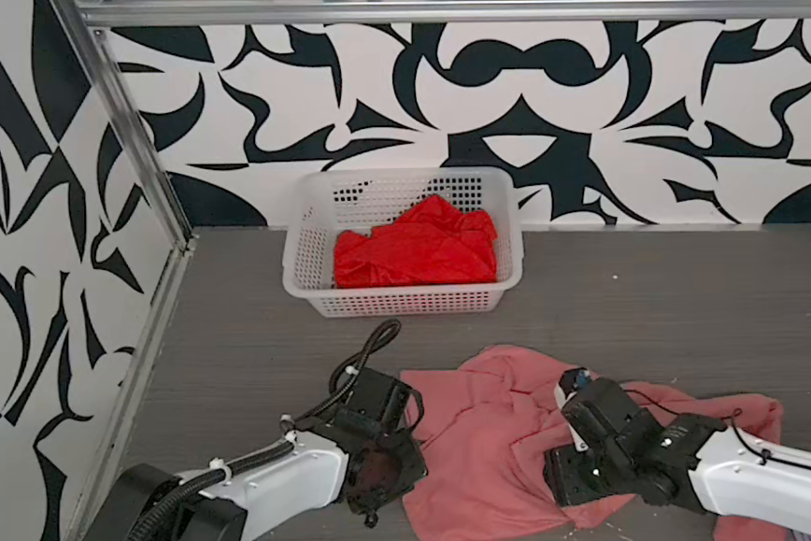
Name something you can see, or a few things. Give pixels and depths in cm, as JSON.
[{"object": "red t shirt", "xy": [435, 242], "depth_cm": 113.9}, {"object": "white plastic basket", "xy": [360, 240], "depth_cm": 118.8}]
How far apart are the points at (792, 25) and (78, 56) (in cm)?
100.3
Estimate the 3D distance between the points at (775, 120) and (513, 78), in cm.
42.8
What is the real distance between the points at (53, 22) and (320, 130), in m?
0.376
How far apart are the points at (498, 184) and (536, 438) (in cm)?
45.4
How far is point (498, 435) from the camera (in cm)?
95.2
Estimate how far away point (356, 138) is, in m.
1.140
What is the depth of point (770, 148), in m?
1.158
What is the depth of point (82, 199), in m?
1.004
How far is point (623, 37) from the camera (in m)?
1.015
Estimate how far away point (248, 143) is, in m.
1.143
